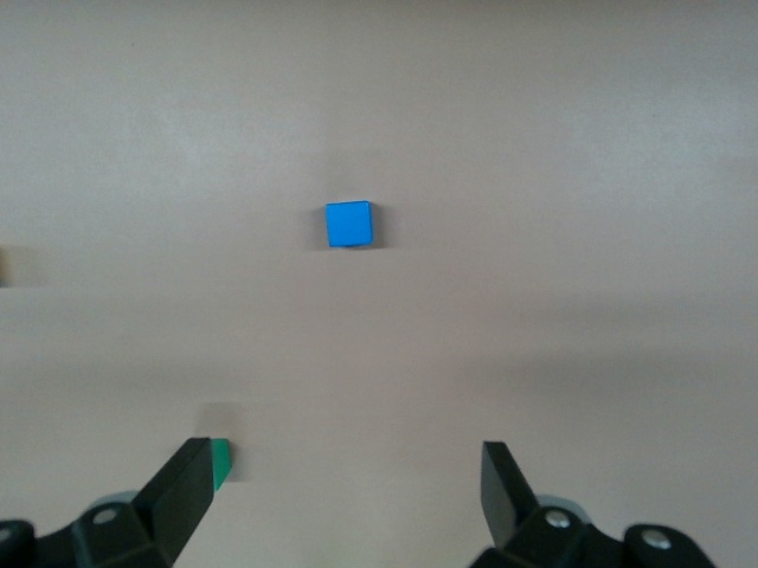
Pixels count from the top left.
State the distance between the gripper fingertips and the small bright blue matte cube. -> 0.381 meters
